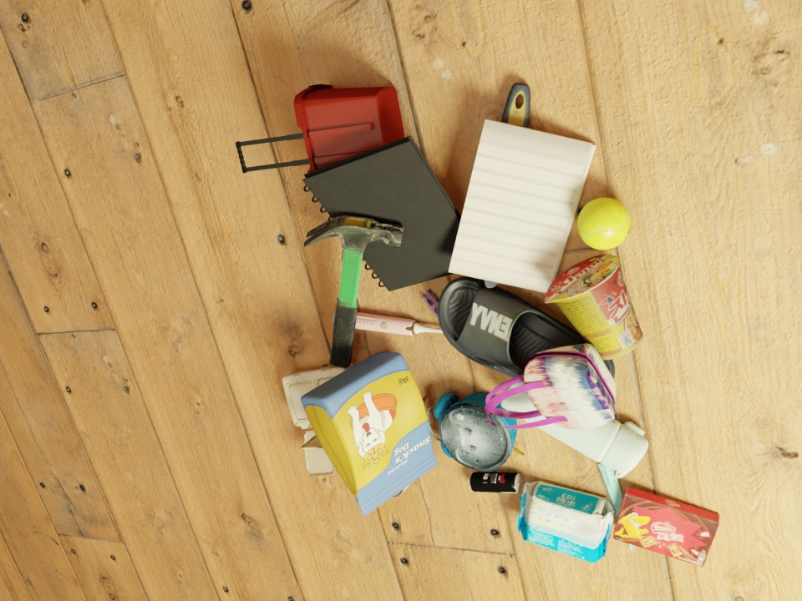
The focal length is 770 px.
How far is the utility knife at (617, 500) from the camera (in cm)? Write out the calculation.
Edges: (603, 464), (634, 549)
Real size across the line of sight: about 13.5 cm
Apparent size = sqrt((634 - 603)^2 + (549 - 464)^2) = 90 px
Distance from the camera = focal length * real size / apparent size = 770 * 13.5 / 90 = 115.5 cm
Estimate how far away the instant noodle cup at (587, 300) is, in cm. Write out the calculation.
Edges: (561, 273), (636, 345)
Real size across the line of sight: about 13.5 cm
Apparent size = sqrt((636 - 561)^2 + (345 - 273)^2) = 104 px
Distance from the camera = focal length * real size / apparent size = 770 * 13.5 / 104 = 100.0 cm
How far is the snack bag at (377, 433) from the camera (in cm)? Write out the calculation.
Edges: (344, 370), (410, 483)
Real size across the line of sight: about 20.3 cm
Apparent size = sqrt((410 - 344)^2 + (483 - 370)^2) = 131 px
Distance from the camera = focal length * real size / apparent size = 770 * 20.3 / 131 = 119.3 cm
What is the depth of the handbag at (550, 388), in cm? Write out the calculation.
Edges: (486, 396), (615, 396)
Real size across the line of sight: about 16.9 cm
Apparent size = 615 - 486 = 129 px
Distance from the camera = focal length * real size / apparent size = 770 * 16.9 / 129 = 100.9 cm
